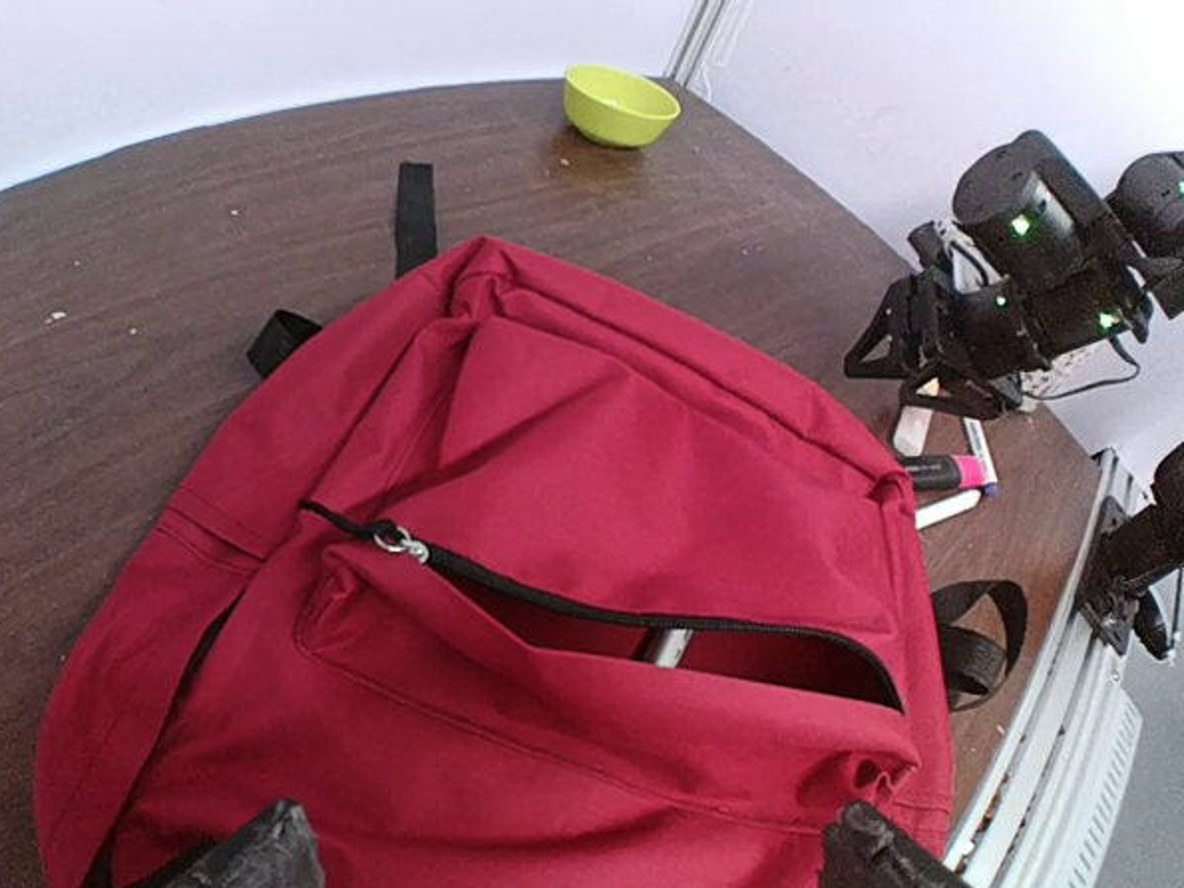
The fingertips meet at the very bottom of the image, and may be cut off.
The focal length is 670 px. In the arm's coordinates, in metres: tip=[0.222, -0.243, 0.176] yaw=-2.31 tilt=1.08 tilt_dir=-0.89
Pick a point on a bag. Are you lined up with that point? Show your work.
Bag: at (385, 618)
Where the gripper would land if lowered straight down: (468, 880)
Error right in the image ≈ -0.035 m
Error up in the image ≈ 0.084 m
Image right, in the arm's axes = (cos(yaw), sin(yaw)) = (cos(-2.31), sin(-2.31)) = (-0.674, -0.739)
Image up, in the arm's axes = (-sin(yaw), cos(yaw)) = (0.739, -0.674)
Move = error right × image right + error up × image up = -0.035 × (-0.674, -0.739) + 0.084 × (0.739, -0.674) = (0.086, -0.031) m
Target = tip + move = (0.222, -0.243) + (0.086, -0.031) = (0.308, -0.274) m
Distance to move = √(0.086² + (-0.031)²) = 0.091 m
Lined up (within 0.02 m)? 0.091 ≥ 0.02, so no
